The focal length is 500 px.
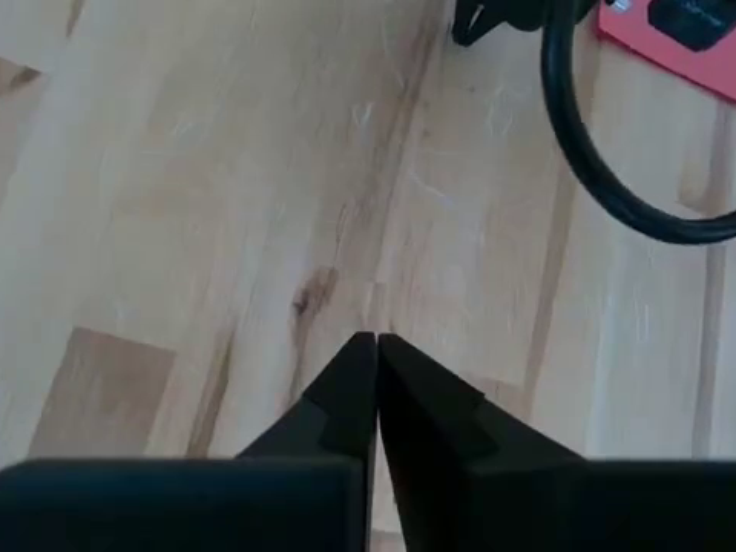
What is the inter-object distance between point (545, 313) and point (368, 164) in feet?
0.416

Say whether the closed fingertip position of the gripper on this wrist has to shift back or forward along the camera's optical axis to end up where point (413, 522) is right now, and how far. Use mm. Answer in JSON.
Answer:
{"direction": "back", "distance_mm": 32}

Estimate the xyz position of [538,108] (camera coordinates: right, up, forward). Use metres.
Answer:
(0.100, 0.099, 0.299)

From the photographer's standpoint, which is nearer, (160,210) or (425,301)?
(160,210)

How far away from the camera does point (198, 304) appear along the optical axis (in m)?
0.221

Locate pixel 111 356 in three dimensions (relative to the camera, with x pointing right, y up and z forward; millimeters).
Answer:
(-110, -34, 206)

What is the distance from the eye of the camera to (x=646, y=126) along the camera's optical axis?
326mm

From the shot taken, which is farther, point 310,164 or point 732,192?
point 732,192

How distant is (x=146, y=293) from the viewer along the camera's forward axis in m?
0.214

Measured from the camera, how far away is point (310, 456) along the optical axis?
0.057m

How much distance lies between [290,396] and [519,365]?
0.124 m

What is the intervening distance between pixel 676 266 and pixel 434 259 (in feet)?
0.541

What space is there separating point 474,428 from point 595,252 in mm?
263

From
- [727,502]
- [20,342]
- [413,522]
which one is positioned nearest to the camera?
[727,502]

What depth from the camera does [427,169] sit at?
0.269 meters

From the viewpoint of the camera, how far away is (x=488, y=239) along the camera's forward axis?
27.6cm

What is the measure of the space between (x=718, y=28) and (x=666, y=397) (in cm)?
19.9

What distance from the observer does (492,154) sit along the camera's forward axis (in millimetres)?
285

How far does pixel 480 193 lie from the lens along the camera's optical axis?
278 mm

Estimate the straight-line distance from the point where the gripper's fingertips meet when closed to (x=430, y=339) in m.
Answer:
0.150

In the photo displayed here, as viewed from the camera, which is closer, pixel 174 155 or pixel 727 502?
pixel 727 502

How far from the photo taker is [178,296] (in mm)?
218

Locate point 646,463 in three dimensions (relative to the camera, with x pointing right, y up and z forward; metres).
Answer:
(0.020, -0.014, 0.037)

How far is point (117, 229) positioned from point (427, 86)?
177mm

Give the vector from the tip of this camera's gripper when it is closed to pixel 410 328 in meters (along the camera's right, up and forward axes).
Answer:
(0.018, -0.008, 0.144)

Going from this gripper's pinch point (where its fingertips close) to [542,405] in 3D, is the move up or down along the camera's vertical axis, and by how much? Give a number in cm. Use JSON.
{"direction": "down", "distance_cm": 5.1}

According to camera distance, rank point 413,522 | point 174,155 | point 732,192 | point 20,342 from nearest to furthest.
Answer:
point 413,522 < point 20,342 < point 174,155 < point 732,192
